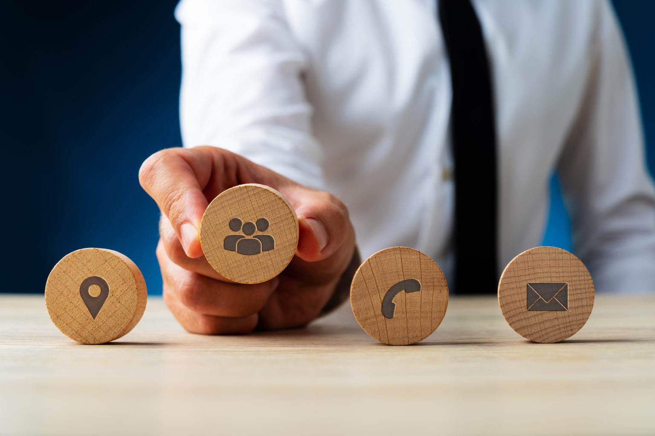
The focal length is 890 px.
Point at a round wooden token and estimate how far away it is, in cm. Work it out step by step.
Pixel: (95, 295)
Endpoints: (45, 297), (146, 294)
Size in the image = sqrt((146 - 45)**2 + (297 - 294)**2) = 101 px
Physical size ~ 4.3 cm
Depth = focal length * physical size / size in the image = 890 * 4.3 / 101 = 37.9 cm
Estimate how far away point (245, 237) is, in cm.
35.7
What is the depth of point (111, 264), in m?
0.379
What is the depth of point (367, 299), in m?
0.369
